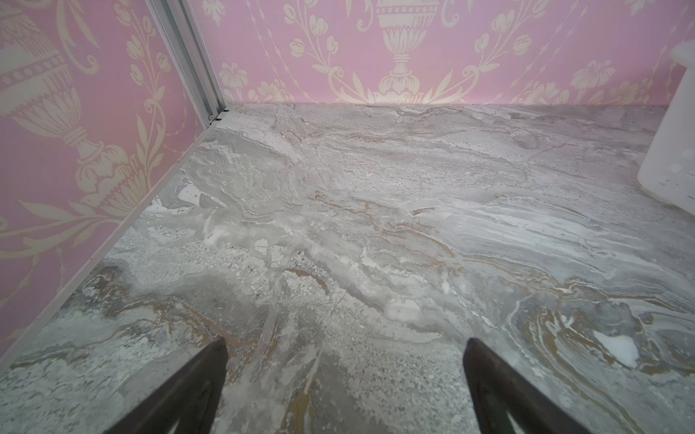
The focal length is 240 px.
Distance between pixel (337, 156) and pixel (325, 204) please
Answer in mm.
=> Roughly 77mm in a straight line.
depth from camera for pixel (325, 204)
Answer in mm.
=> It's about 238mm away.
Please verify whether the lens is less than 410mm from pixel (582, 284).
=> yes
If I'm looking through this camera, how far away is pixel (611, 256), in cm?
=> 18.9cm from the camera.
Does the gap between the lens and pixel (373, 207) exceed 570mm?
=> no
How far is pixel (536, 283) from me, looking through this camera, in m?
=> Roughly 0.178m.
